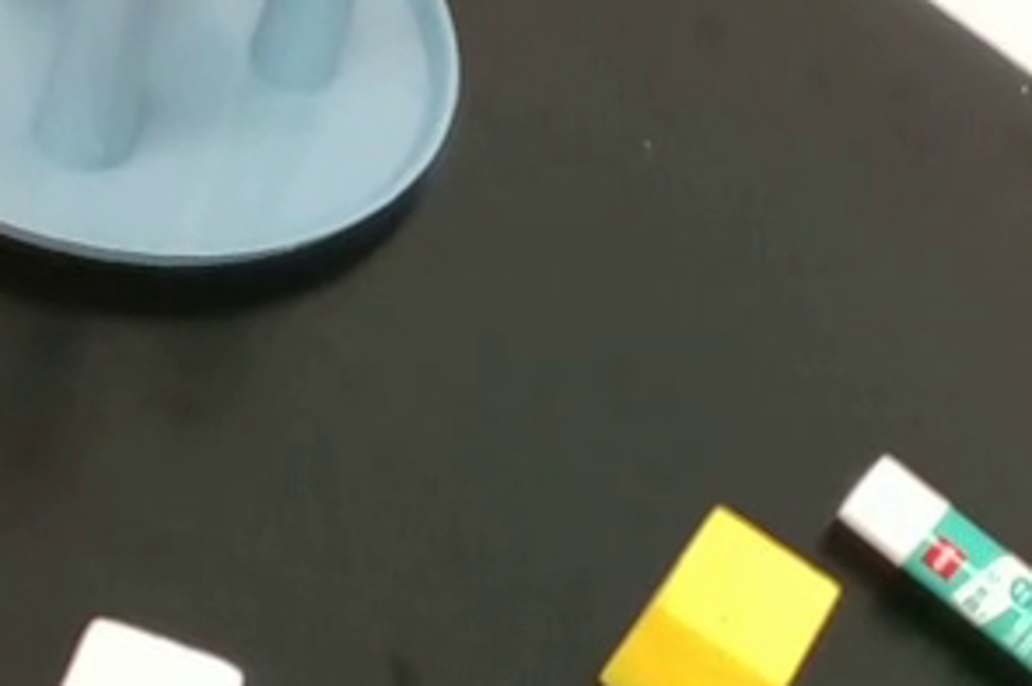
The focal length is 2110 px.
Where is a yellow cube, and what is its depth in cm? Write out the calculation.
Position in the image: (729, 624)
Opposite edges: (660, 593), (790, 682)
Size in the image = sqrt((790 - 660)**2 + (682 - 593)**2) = 158 px
True size ~ 3.5 cm
Depth = focal length * true size / size in the image = 2110 * 3.5 / 158 = 46.7 cm
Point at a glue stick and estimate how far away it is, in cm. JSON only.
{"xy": [893, 509], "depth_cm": 54.5}
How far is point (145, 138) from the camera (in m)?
0.548
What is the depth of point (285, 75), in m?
0.576
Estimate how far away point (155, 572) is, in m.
0.475
